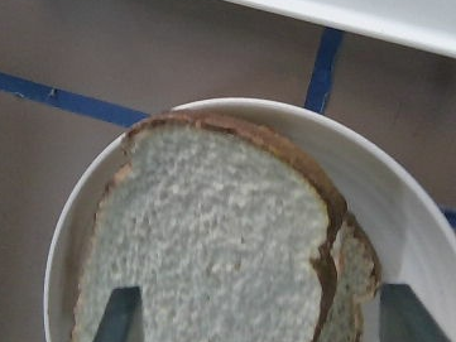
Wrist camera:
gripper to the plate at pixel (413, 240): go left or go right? right
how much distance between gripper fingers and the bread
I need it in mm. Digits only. 64
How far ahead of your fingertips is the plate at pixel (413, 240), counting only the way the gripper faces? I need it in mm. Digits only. 70
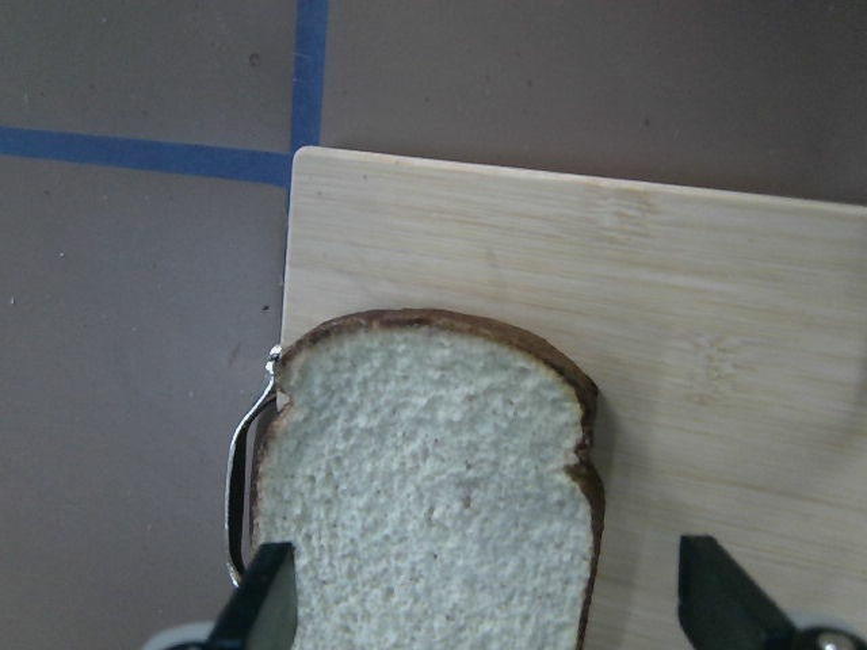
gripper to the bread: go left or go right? left
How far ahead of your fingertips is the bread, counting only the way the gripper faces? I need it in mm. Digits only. 17
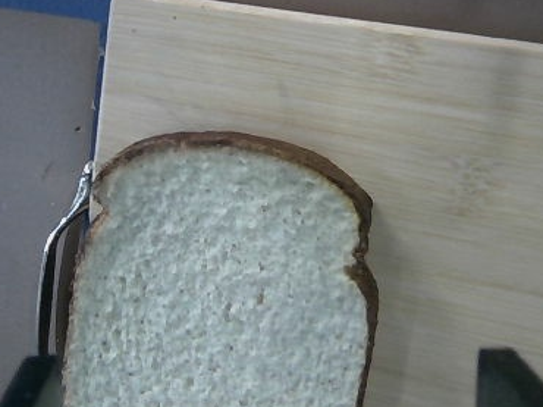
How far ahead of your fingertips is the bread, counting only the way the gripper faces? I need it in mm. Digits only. 61
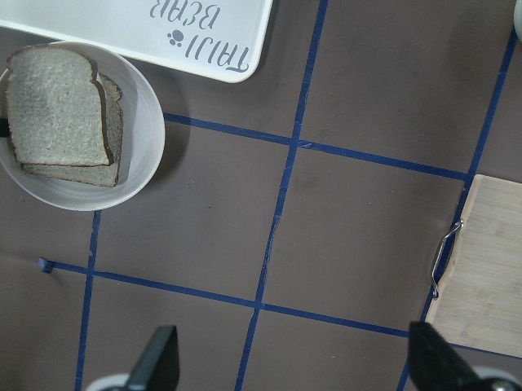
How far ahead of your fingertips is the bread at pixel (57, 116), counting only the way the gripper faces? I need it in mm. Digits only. 278
